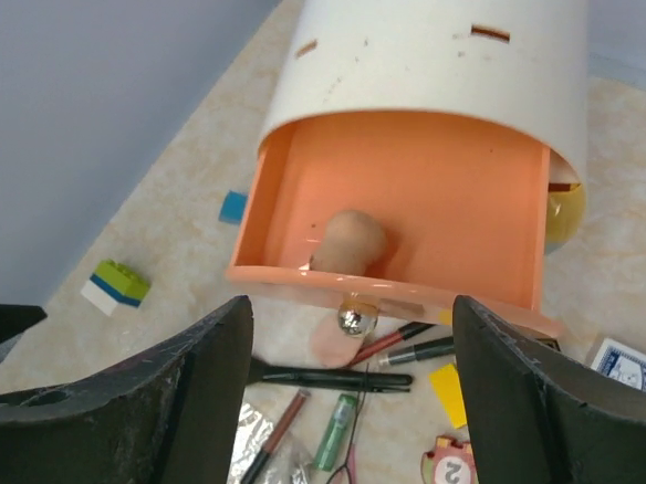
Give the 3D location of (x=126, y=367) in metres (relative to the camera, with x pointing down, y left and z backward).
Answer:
(0.024, 0.037, -0.095)

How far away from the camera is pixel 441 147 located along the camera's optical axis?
1.006ft

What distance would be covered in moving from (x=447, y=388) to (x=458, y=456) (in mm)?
55

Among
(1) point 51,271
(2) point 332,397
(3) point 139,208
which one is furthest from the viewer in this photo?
(1) point 51,271

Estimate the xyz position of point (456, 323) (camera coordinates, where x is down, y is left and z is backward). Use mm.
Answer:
(25, -40, -142)

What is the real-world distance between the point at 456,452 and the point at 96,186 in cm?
59.5

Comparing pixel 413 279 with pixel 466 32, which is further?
pixel 413 279

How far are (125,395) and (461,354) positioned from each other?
92 mm

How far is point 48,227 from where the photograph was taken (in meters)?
0.69

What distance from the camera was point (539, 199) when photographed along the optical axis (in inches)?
9.79

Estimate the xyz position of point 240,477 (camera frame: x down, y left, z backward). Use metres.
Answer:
(0.229, 0.079, -0.471)

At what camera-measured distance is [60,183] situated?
66.9 centimetres

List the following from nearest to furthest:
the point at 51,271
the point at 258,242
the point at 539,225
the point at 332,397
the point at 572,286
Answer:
the point at 539,225 < the point at 258,242 < the point at 572,286 < the point at 332,397 < the point at 51,271

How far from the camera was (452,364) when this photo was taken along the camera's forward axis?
412 millimetres

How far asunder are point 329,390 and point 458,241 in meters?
0.25

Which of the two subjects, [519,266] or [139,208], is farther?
[139,208]

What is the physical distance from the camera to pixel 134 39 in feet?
2.12

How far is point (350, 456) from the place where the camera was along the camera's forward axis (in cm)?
44.0

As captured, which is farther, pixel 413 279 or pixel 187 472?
pixel 413 279

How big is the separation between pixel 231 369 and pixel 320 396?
1.212 feet

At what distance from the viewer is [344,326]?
26.6 cm

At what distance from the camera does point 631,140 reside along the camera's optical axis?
435 millimetres

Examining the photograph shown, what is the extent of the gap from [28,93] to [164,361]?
61.7 cm
